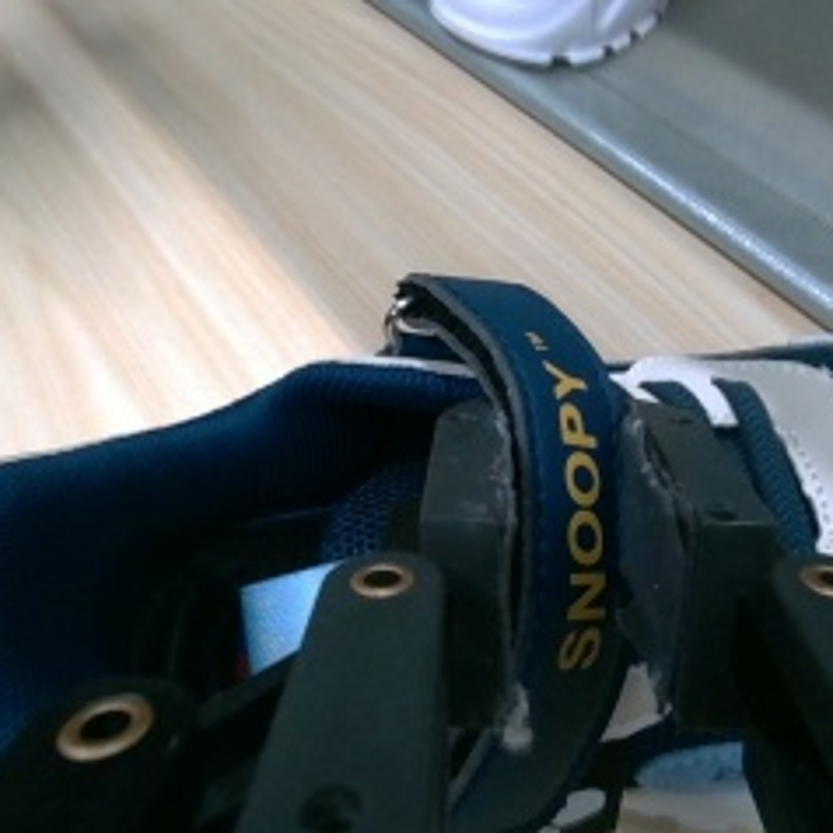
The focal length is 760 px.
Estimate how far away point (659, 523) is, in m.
0.08
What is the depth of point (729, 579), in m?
0.07
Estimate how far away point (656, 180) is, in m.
0.25
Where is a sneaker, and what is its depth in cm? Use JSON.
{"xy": [586, 40], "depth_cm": 27.2}
